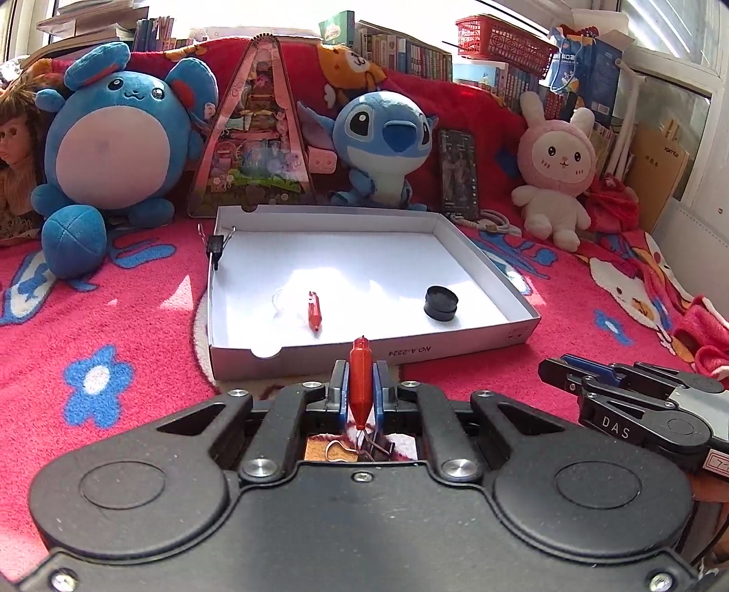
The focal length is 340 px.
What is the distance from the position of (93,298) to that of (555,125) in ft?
2.454

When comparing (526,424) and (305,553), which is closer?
(305,553)

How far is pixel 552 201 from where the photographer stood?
0.563m

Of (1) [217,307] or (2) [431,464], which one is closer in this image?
(2) [431,464]

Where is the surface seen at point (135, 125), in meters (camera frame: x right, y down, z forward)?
(-0.254, -0.182, 0.286)

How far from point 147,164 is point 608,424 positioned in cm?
47.9

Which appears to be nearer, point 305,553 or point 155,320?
point 305,553

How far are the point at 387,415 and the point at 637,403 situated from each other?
0.166m

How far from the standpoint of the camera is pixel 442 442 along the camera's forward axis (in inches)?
2.71

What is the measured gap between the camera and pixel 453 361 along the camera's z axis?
28.5cm

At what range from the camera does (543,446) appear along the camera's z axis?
2.41 inches

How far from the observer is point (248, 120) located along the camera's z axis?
1.224ft

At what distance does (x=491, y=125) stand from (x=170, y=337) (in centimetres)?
61.4

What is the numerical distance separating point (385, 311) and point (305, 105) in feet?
1.122

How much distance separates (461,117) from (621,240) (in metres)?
0.439

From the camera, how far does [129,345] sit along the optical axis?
218 millimetres

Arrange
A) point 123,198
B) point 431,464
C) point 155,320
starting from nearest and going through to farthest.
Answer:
1. point 431,464
2. point 155,320
3. point 123,198

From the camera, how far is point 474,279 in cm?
40.3

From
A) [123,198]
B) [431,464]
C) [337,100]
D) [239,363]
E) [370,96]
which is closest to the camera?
[431,464]

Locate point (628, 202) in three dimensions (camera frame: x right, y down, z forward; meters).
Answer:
(0.598, -0.191, 0.573)

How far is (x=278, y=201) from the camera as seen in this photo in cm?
43.9

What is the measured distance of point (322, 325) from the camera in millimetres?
287

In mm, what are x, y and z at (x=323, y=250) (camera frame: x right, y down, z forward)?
(-44, -42, 387)
